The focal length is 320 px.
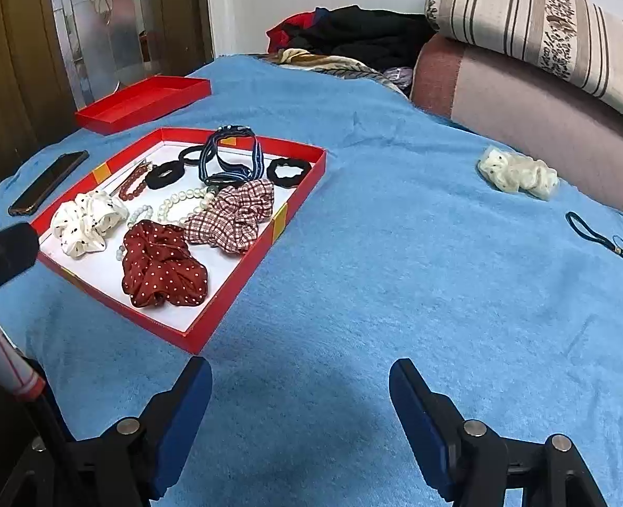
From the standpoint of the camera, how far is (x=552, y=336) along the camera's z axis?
0.724 feet

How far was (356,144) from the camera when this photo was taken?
1.403 feet

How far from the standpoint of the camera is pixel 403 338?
22.1cm

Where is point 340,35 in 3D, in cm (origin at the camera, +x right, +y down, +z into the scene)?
(7.8, -55.5, 67.8)

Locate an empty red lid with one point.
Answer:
(144,102)

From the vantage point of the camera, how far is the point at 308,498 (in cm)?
14.2

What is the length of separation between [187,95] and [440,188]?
501 mm

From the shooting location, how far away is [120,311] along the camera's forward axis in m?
0.21

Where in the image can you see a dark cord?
[594, 236]

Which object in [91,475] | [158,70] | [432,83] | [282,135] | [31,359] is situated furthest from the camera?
[158,70]

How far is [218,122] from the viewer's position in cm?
47.0

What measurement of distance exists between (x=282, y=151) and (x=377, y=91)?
328 mm

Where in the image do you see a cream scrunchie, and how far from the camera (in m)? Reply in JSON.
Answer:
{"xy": [517, 172], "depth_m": 0.355}

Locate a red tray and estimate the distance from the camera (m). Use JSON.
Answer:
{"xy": [254, 261], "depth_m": 0.253}

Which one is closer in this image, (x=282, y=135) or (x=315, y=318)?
(x=315, y=318)

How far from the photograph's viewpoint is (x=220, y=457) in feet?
0.52

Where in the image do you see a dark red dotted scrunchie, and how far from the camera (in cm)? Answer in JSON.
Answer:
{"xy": [162, 264], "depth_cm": 21.2}

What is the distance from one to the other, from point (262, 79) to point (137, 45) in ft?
2.06

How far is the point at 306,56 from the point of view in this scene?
0.67 m

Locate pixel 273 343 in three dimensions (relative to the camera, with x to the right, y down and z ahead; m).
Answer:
(-0.026, 0.062, 0.215)

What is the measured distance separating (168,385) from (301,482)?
4.20 inches

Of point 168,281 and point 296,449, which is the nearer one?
point 296,449
